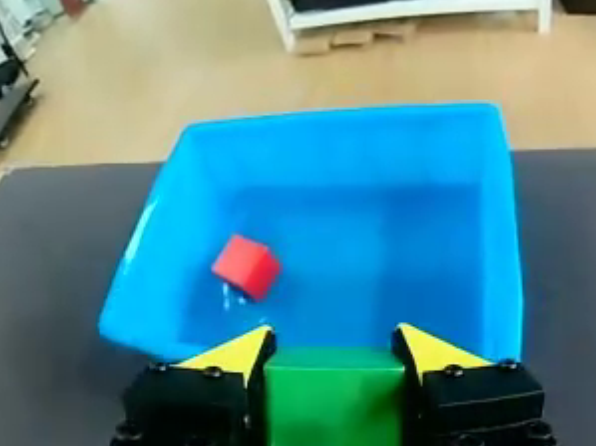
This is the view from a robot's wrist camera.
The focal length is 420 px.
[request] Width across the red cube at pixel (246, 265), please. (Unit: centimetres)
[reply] I'd say 3.9cm.
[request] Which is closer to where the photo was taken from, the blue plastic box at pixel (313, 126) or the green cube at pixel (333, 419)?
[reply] The green cube, I think.
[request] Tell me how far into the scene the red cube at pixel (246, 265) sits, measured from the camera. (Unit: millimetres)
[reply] The camera is 261mm from the red cube at pixel (246, 265).
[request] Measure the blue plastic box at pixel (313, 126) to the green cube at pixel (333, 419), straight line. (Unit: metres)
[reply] Roughly 0.212m in a straight line.
